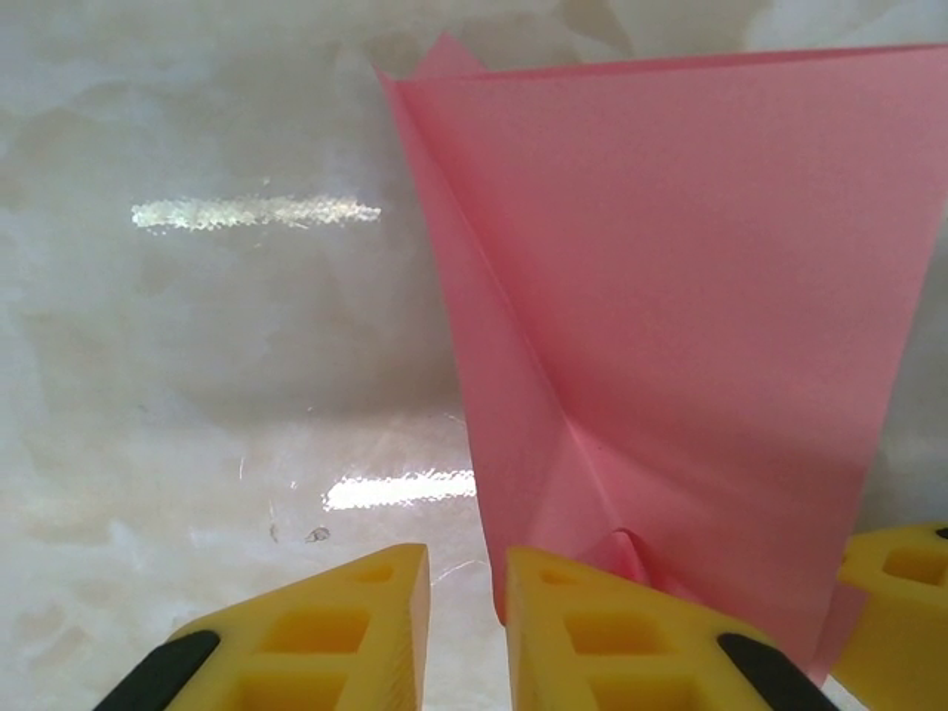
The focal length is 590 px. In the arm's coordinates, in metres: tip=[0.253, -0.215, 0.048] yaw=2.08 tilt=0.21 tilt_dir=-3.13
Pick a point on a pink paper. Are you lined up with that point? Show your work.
Pink paper: pixel (683, 245)
Going straight down, the gripper lands at: (451, 466)
Error right in the image ~ 0.043 m
Error up in the image ~ 0.050 m
Image right, in the arm's axes = (cos(yaw), sin(yaw)) = (cos(2.08), sin(2.08)) = (-0.487, 0.873)
Image up, in the arm's axes = (-sin(yaw), cos(yaw)) = (-0.873, -0.487)
Move = error right * image right + error up * image up = 0.043 * (-0.487, 0.873) + 0.050 * (-0.873, -0.487) = (-0.065, 0.013) m
Goal = tip + move = (0.253, -0.215) + (-0.065, 0.013) = (0.188, -0.202) m
Length of the move = sqrt((-0.065)**2 + 0.013**2) = 0.066 m
Lined up (within 0.02 m)? 0.066 >= 0.02, so no
